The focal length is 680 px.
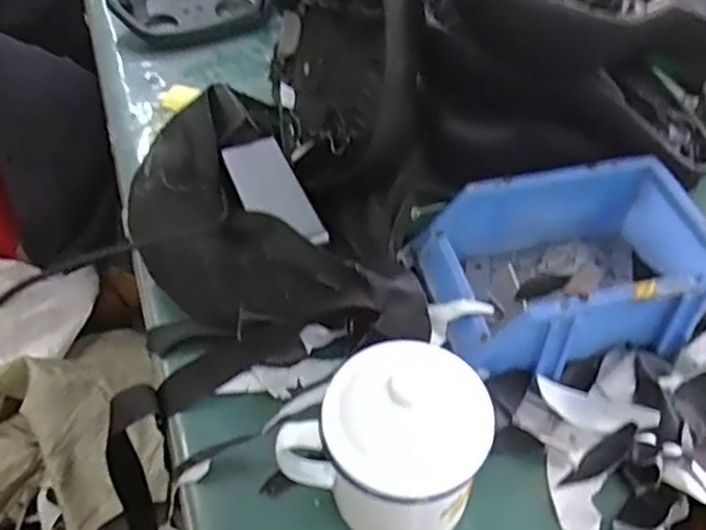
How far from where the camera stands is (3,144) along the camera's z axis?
1.17 m

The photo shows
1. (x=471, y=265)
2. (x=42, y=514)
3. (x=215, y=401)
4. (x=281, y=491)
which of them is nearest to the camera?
(x=281, y=491)

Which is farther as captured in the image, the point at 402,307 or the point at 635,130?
the point at 635,130

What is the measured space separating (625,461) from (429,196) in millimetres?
252

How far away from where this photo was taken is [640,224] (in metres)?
0.51

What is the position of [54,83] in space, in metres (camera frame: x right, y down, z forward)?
(-0.512, -0.311, 1.176)

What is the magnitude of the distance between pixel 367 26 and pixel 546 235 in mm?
204

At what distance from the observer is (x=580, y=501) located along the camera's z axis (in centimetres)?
39.7

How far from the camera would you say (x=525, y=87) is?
0.50m

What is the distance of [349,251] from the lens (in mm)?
475

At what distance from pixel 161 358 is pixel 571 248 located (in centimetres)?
31.4

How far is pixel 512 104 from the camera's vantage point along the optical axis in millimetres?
512

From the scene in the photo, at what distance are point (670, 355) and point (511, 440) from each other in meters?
0.13

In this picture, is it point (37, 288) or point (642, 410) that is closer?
point (642, 410)

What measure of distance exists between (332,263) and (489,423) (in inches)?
6.44

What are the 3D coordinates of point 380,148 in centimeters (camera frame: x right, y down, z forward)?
(2.0, -8.4, 49.3)

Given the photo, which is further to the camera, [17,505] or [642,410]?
[17,505]

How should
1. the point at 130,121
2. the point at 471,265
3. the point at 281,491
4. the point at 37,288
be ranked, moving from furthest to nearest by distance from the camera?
the point at 37,288 > the point at 130,121 > the point at 471,265 > the point at 281,491

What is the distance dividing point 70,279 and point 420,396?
860 millimetres

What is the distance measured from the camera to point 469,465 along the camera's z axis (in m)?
0.33

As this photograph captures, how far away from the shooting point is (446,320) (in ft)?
1.44

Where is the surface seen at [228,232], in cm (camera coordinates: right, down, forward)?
(-8.7, -2.3, 47.8)

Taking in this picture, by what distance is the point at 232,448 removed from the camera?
1.347ft
